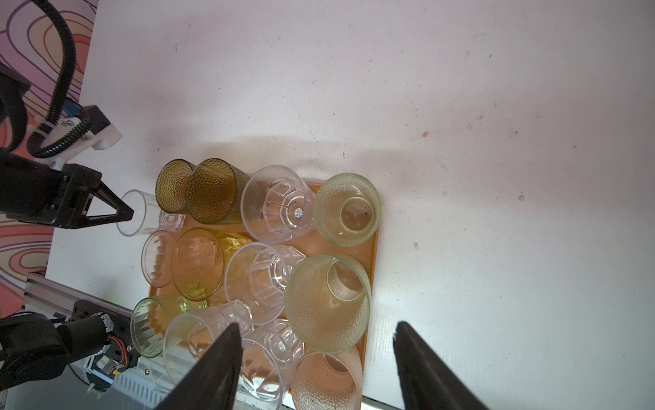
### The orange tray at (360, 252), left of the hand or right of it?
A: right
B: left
A: right

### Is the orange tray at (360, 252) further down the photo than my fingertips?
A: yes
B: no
B: no

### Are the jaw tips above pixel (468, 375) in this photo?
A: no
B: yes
B: yes

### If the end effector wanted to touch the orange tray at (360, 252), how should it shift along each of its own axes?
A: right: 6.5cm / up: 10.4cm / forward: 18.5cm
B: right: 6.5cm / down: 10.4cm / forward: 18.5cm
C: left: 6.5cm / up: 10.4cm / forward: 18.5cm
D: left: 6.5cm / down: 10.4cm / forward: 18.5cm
B: right: 6.5cm / down: 10.4cm / forward: 18.5cm

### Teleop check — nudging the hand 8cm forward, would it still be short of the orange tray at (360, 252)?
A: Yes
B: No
A: Yes

